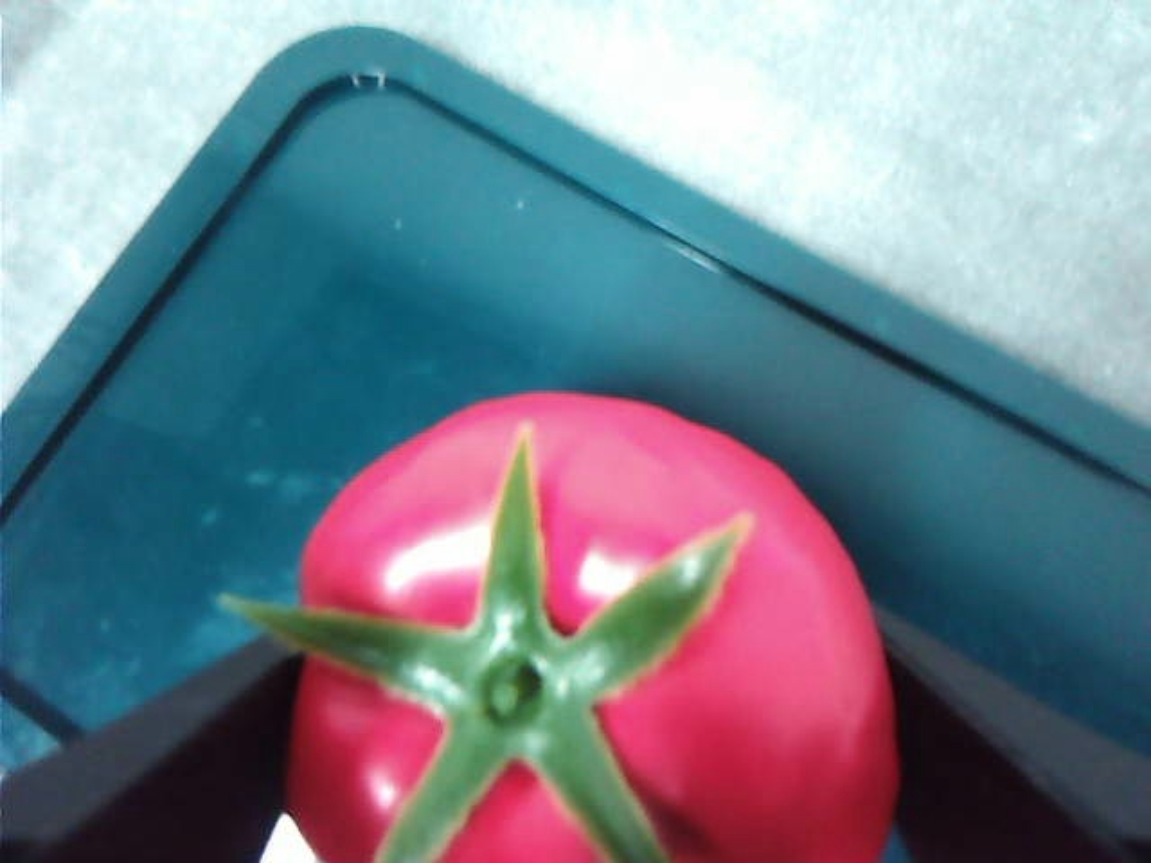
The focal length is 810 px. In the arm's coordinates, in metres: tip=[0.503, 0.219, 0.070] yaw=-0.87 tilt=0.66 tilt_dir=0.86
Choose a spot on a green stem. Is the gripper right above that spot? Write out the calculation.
Green stem: at (513, 680)
Spot straight below the gripper: (596, 623)
Error right in the image: about -0.004 m
Error up in the image: about -0.007 m
Image right, in the arm's axes = (cos(yaw), sin(yaw)) = (cos(-0.87), sin(-0.87)) = (0.645, -0.764)
Image up, in the arm's axes = (-sin(yaw), cos(yaw)) = (0.764, 0.645)
Move = error right * image right + error up * image up = -0.004 * (0.645, -0.764) + (-0.007) * (0.764, 0.645) = (-0.008, -0.001) m
Target = tip + move = (0.503, 0.219) + (-0.008, -0.001) = (0.495, 0.218) m
Length of the move = sqrt((-0.008)^2 + (-0.001)^2) = 0.008 m
Lined up (within 0.02 m)? 0.008 < 0.02, so yes
